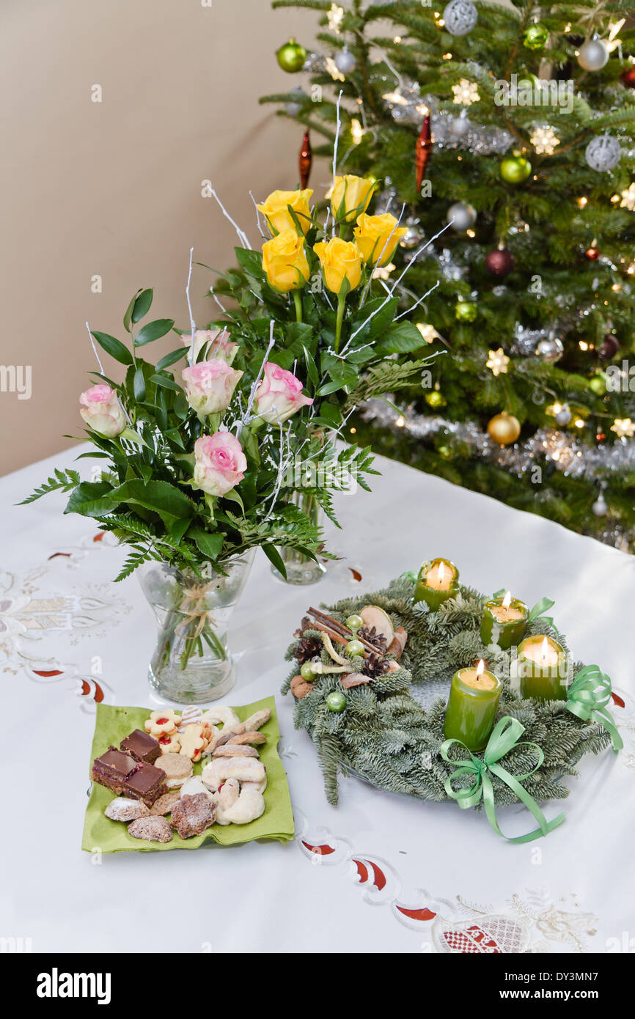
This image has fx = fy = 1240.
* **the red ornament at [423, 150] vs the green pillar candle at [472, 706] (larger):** the red ornament
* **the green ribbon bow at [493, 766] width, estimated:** 0.10 m
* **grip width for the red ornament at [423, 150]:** 0.03 m
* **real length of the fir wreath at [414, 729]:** 0.35 m
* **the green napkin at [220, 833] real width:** 0.19 m
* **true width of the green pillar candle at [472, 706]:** 0.05 m
